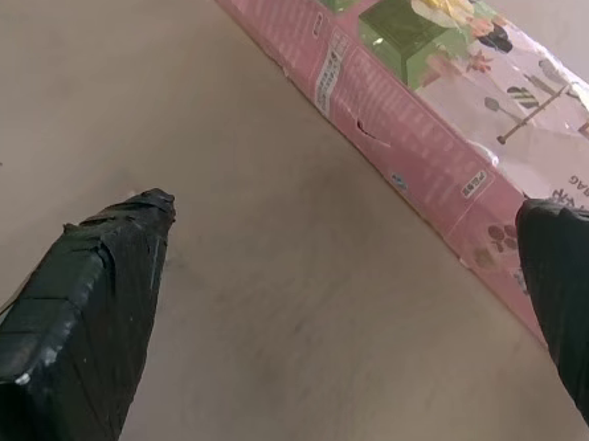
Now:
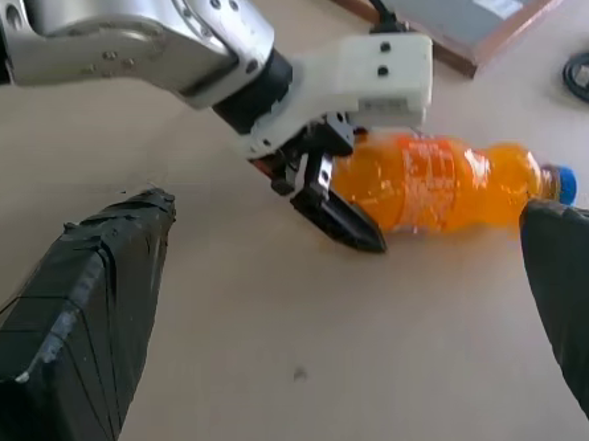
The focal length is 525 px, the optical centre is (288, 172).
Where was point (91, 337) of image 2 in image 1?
on the gripper
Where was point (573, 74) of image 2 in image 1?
out of view
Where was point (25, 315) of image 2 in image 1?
on the gripper
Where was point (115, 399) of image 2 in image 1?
on the gripper
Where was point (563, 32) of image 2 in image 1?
out of view
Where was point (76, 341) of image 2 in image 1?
on the gripper
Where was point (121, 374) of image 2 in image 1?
on the gripper
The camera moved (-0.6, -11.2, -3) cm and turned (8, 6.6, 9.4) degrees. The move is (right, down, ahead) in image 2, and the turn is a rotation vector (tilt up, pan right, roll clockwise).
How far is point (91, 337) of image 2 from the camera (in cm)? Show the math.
In image 1: it moves with the camera, so can't triangulate
Depth by eye ≈ 6.7 cm
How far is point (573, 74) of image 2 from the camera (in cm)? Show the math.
In image 1: out of view, so can't triangulate
Depth by eye ≈ 47.5 cm
